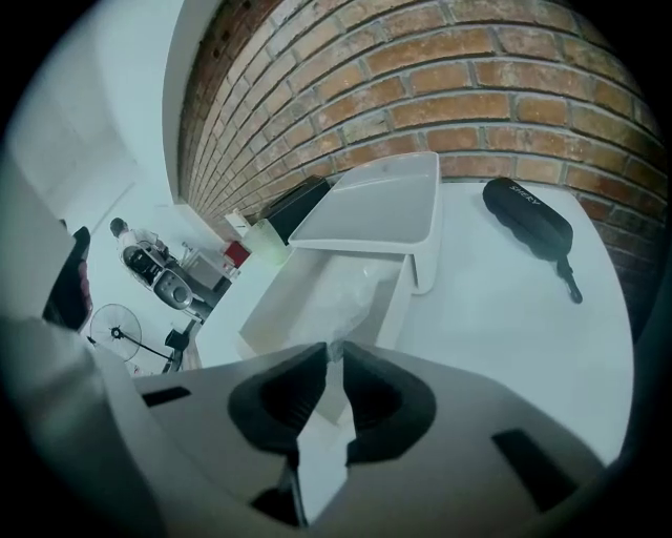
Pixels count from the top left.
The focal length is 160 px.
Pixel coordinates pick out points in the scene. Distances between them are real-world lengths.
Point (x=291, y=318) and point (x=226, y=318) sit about 0.236 m from each other.
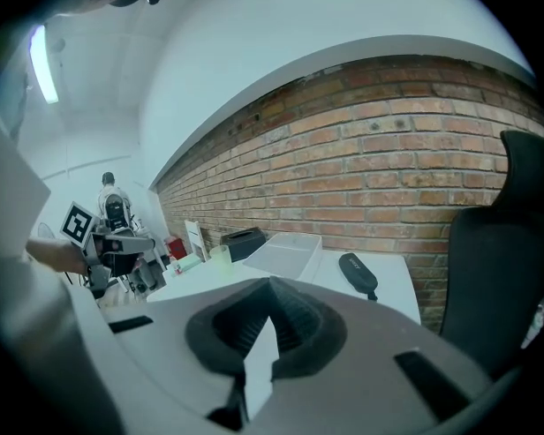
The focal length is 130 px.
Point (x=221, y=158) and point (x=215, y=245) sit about 0.737 m from each other.
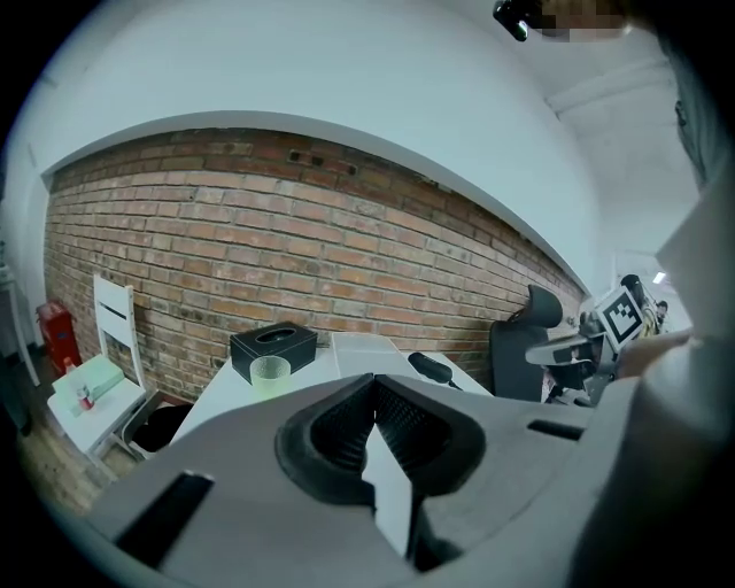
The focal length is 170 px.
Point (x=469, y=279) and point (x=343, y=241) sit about 0.562 m from each other.
